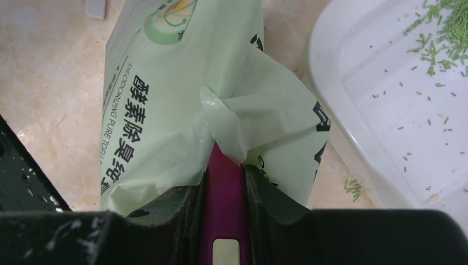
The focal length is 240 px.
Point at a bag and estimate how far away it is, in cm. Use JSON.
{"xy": [198, 91], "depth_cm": 10.3}
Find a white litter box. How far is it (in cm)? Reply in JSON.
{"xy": [398, 134], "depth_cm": 29.7}
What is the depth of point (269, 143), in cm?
11.9
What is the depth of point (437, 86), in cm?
29.2
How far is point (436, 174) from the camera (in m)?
0.302
